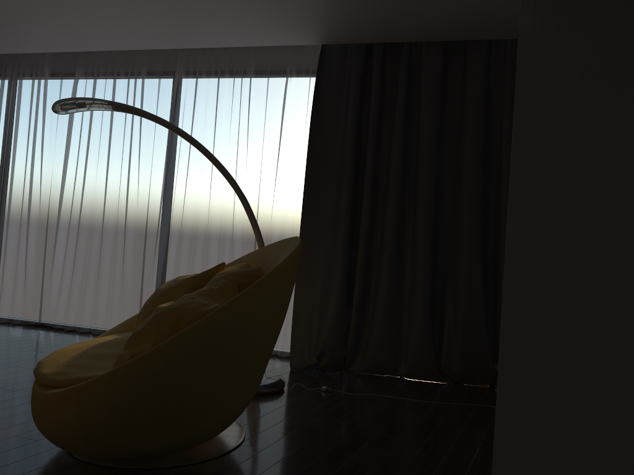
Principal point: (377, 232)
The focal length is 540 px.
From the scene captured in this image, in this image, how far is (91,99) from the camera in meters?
3.33

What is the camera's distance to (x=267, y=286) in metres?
2.17

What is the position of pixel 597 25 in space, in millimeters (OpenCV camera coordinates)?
(266, -250, 658)

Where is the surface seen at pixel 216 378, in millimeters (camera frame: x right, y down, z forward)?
(-609, 555, 2065)

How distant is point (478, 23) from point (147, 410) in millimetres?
2990

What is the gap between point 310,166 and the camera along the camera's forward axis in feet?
14.0

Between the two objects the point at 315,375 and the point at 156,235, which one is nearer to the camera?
the point at 315,375

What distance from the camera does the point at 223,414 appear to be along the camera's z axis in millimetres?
2181

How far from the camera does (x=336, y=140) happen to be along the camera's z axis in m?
4.27

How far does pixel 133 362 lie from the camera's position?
1888 millimetres

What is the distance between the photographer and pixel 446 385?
4.04 m

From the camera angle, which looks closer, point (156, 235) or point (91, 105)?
point (91, 105)

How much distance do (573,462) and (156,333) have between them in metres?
1.83

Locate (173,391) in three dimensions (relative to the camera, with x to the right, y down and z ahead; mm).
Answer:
(-733, 574, 1956)

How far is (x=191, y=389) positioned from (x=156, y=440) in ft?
0.79

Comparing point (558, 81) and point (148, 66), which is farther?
point (148, 66)

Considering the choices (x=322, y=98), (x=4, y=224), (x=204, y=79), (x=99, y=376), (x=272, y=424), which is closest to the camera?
(x=99, y=376)

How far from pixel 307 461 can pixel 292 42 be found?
3025mm

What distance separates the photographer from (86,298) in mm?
5101

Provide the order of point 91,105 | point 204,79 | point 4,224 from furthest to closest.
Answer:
1. point 4,224
2. point 204,79
3. point 91,105

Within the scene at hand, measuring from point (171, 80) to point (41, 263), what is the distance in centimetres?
218

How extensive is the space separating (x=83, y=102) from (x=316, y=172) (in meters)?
1.65

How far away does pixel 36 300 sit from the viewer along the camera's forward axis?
5249 millimetres
